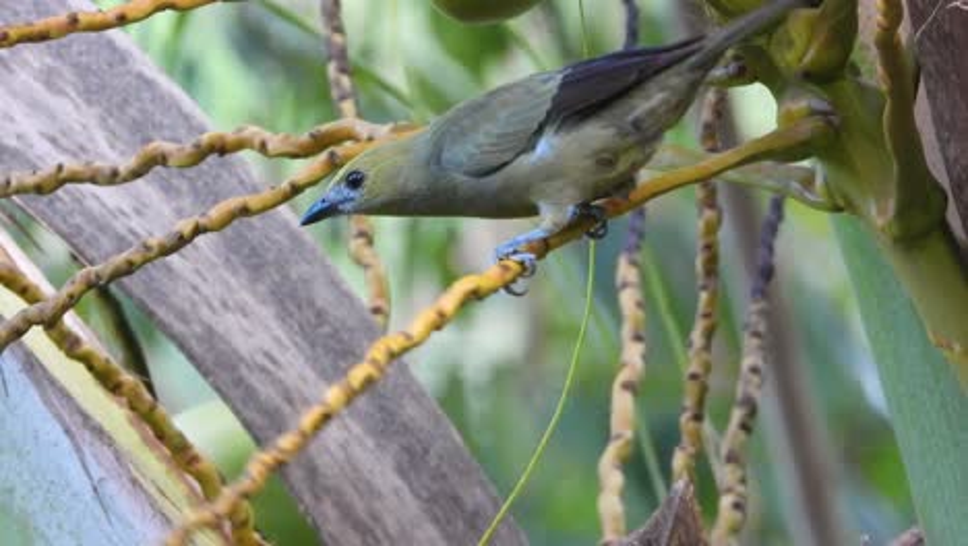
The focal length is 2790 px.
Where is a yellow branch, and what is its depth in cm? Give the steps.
Position in the image: (702, 305)
Edges: (689, 478), (718, 89)
Apparent size = sqrt((718 - 689)^2 + (478 - 89)^2) = 390 px
Actual size ≈ 13.0 cm
Distance from the camera = focal length * actual size / apparent size = 2790 * 13.0 / 390 = 93.0 cm
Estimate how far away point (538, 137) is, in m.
0.965
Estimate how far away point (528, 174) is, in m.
0.962
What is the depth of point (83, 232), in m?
0.981
